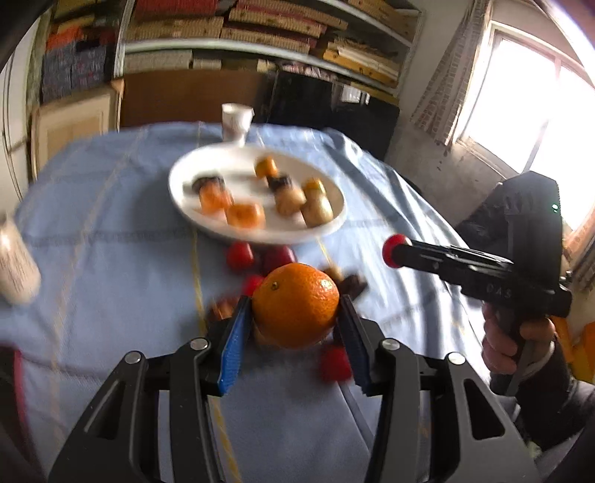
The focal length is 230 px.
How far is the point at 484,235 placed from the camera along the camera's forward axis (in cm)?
92.4

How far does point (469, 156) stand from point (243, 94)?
146.3 cm

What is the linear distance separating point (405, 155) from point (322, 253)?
1.63 meters

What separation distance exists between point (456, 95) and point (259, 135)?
4.435 ft

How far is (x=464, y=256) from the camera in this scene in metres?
0.18

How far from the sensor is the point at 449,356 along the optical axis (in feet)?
0.20

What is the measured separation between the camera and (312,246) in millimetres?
295

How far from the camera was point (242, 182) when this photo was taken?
35.2 centimetres

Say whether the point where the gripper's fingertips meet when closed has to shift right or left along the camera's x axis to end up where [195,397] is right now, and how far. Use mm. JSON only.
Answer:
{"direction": "left", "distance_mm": 28}

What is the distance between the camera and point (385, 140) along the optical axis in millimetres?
1510

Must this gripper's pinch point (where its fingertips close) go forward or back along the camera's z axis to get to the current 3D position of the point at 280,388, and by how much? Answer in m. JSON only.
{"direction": "forward", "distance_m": 0.028}

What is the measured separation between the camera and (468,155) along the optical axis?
3.577ft

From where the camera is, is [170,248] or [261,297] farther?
[170,248]

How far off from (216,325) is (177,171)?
0.27 meters

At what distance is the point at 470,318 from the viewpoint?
0.26 metres

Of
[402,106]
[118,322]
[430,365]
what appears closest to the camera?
[430,365]

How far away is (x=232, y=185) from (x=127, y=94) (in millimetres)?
1147

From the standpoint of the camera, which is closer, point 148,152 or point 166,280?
point 166,280

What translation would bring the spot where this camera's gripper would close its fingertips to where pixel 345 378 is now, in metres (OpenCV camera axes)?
(0.042, 0.073, 0.029)

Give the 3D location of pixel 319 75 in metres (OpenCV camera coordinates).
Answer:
(0.170, -1.121, 1.200)

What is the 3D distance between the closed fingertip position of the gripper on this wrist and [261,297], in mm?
24

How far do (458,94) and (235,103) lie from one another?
1382mm

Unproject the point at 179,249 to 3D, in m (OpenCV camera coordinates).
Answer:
(-0.129, 0.005, 0.233)

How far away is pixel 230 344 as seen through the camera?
8.0 cm

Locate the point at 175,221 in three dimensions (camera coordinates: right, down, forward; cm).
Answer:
(-15.0, -3.0, 26.1)

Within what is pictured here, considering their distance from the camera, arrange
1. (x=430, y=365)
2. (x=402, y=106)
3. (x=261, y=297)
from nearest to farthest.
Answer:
(x=430, y=365) → (x=261, y=297) → (x=402, y=106)

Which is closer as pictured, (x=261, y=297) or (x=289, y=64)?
(x=261, y=297)
